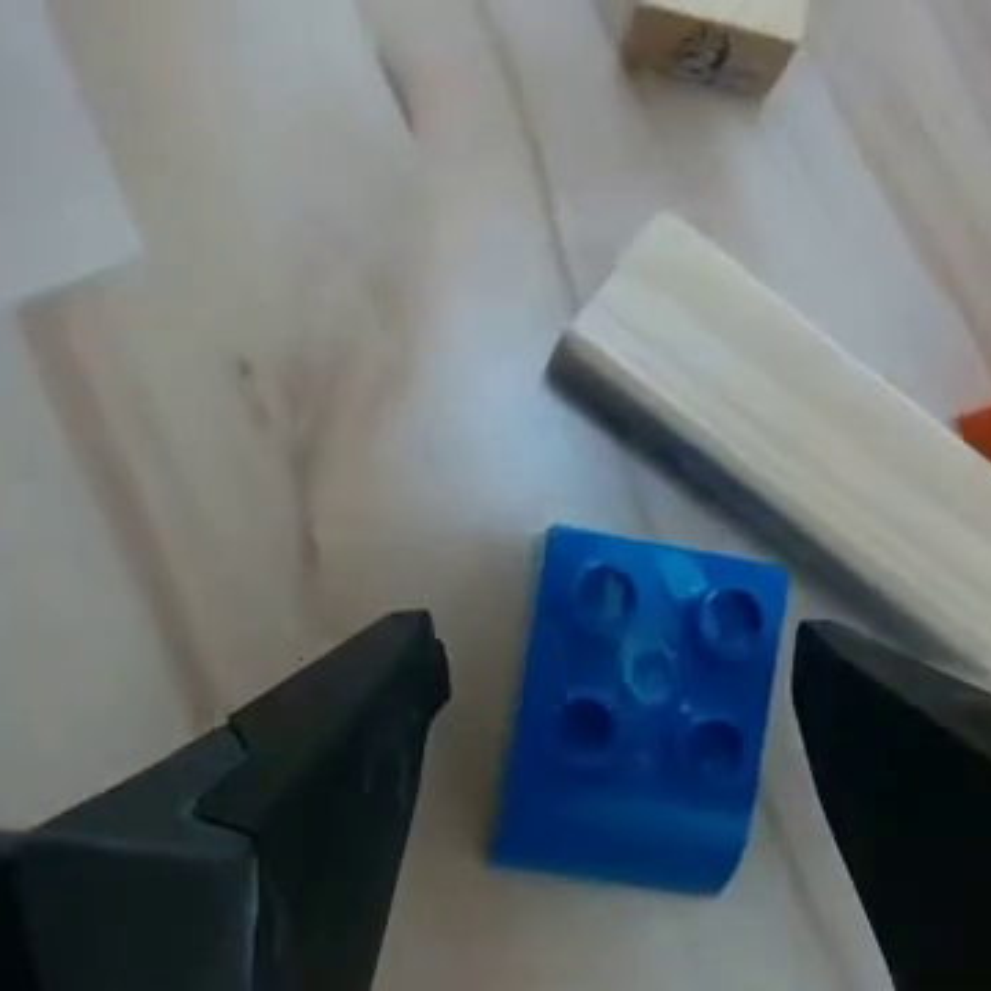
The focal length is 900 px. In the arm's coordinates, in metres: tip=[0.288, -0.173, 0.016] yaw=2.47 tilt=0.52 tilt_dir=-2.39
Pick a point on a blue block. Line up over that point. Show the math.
Blue block: pixel (653, 637)
Going straight down, the gripper lands at: (622, 655)
Offset right in the picture ≈ 0.004 m
Offset up in the picture ≈ 0.002 m
Picture right, in the arm's axes = (cos(yaw), sin(yaw)) = (cos(2.47), sin(2.47)) = (-0.783, 0.622)
Picture up, in the arm's axes = (-sin(yaw), cos(yaw)) = (-0.622, -0.783)
Move = offset right × picture right + offset up × picture up = 0.004 × (-0.783, 0.622) + 0.002 × (-0.622, -0.783) = (-0.004, 0.001) m
New position = tip + move = (0.288, -0.173) + (-0.004, 0.001) = (0.284, -0.172) m
Length of the move = √((-0.004)² + 0.001²) = 0.004 m
Already lined up (within 0.02 m)? 0.004 < 0.02, so yes
